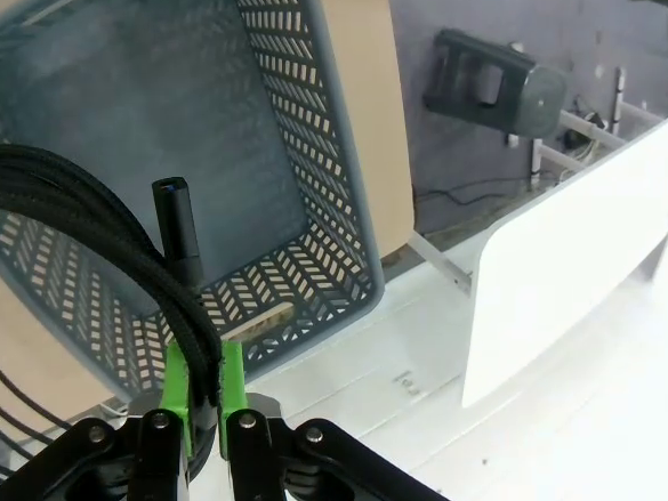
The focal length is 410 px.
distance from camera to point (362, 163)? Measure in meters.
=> 0.412 meters
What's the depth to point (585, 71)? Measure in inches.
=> 64.4 inches
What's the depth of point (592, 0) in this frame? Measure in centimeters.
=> 138.5 centimeters
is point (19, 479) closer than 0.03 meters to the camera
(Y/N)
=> N
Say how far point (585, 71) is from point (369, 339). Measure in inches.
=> 64.8 inches
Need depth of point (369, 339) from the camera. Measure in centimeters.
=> 155.4 centimeters
